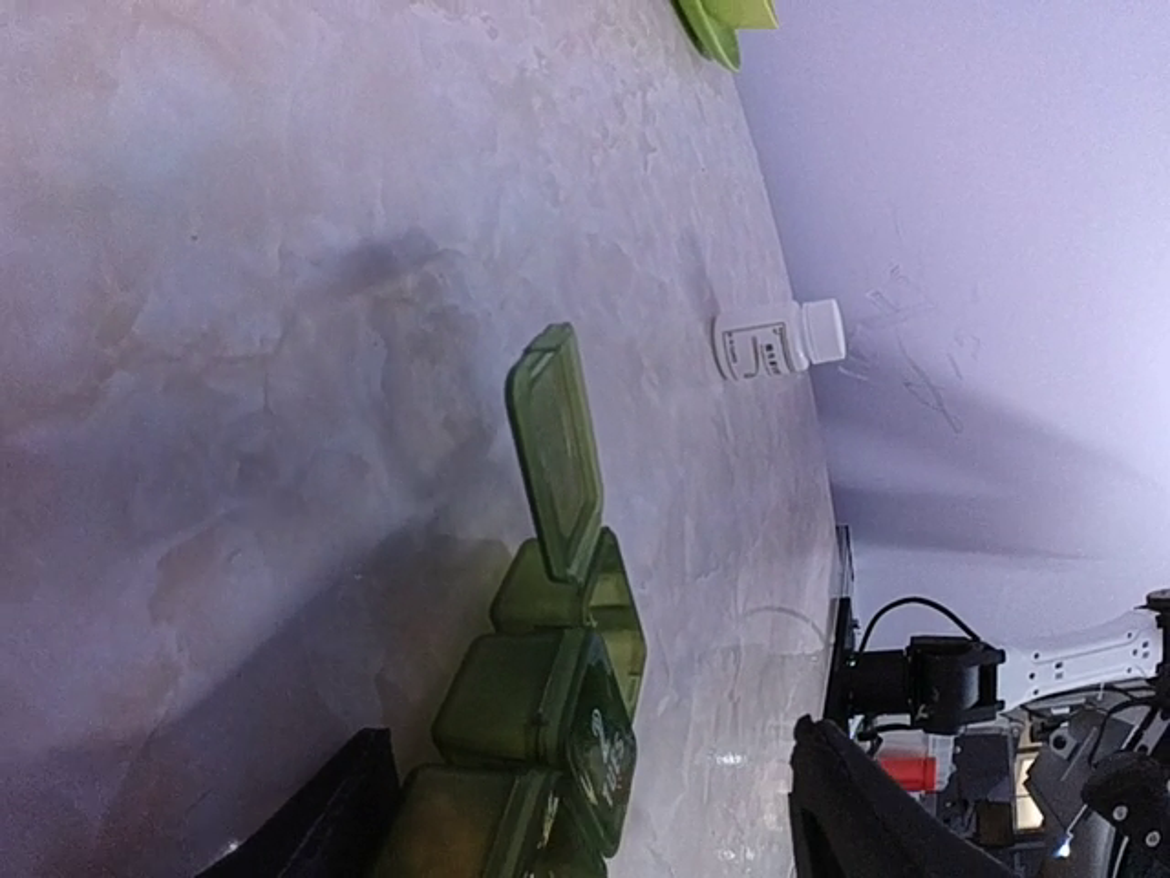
If I poke the white bottle at (790, 337) on its left side, will it slide toward the centre of the photo? No.
Within the frame, could more equal-width items be lined up side by side to the right of the white bottle at (790, 337) than to its left? No.
